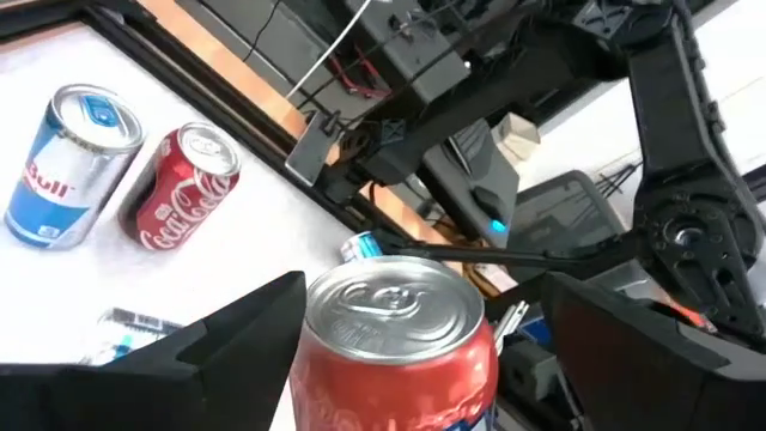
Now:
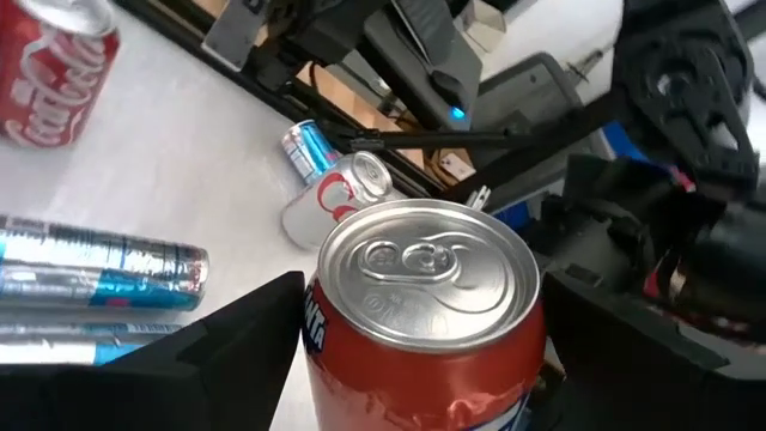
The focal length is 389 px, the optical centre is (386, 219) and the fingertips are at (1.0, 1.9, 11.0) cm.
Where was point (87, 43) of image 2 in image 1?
[220, 180]
